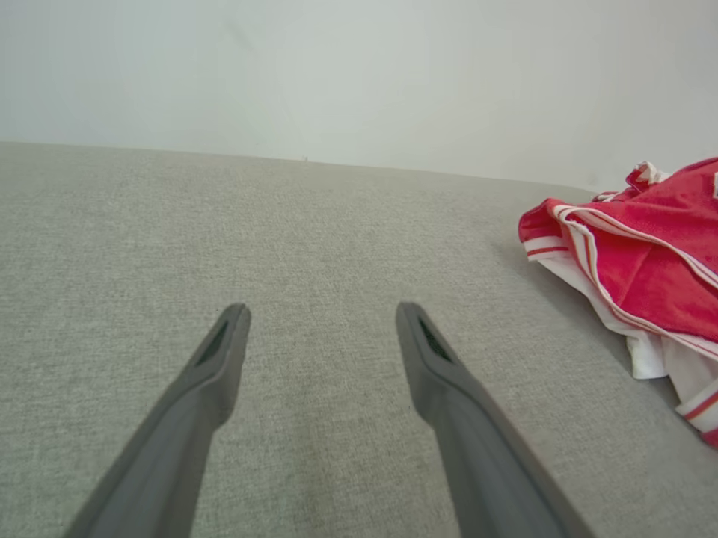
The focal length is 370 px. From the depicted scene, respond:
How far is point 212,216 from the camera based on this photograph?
23.5 cm

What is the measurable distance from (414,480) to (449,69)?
0.686 m

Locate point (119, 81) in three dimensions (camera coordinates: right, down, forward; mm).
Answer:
(-331, -262, 460)

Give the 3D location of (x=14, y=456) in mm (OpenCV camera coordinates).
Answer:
(-113, 62, 106)

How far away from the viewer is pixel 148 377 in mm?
139

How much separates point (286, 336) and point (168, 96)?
49.6cm

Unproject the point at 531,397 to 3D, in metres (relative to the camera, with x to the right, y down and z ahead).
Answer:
(0.083, 0.062, 0.190)

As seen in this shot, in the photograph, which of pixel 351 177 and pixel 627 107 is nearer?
pixel 351 177

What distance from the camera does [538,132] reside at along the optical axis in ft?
2.796

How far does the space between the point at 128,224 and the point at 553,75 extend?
33.29 inches

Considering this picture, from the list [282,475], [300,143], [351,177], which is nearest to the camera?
[282,475]

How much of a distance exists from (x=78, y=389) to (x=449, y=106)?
28.99 inches

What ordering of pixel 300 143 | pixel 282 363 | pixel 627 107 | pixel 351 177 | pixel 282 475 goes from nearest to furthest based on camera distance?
pixel 282 475 < pixel 282 363 < pixel 351 177 < pixel 300 143 < pixel 627 107

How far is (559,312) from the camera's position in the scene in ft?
0.815

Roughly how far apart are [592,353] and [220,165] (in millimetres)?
297

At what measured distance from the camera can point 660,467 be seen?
179 millimetres

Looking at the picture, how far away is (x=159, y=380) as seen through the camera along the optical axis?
0.458ft

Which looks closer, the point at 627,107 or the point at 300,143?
the point at 300,143

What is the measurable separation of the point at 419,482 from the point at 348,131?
61.0 centimetres

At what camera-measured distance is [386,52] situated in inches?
23.37

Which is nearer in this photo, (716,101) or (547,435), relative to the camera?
(547,435)

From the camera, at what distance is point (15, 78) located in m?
0.408

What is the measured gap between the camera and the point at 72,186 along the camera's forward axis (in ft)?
0.741
